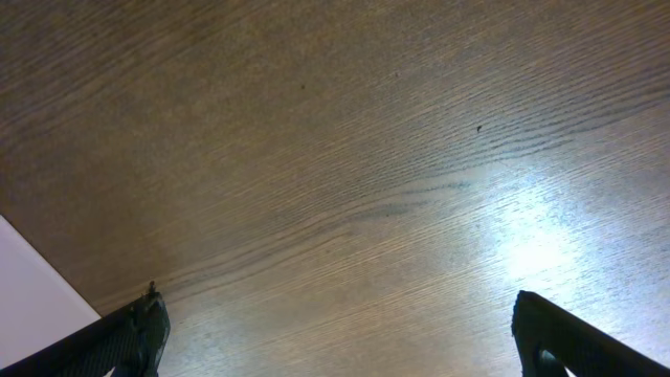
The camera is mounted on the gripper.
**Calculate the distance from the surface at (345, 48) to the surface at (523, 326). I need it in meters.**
around 0.189 m

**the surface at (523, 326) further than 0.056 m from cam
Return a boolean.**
true

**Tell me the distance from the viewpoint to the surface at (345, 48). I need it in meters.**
around 0.223 m

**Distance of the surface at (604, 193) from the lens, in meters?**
around 0.258 m

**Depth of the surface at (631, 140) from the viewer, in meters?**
around 0.243 m

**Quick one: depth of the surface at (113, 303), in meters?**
around 0.300 m

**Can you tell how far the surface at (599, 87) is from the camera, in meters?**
around 0.230 m

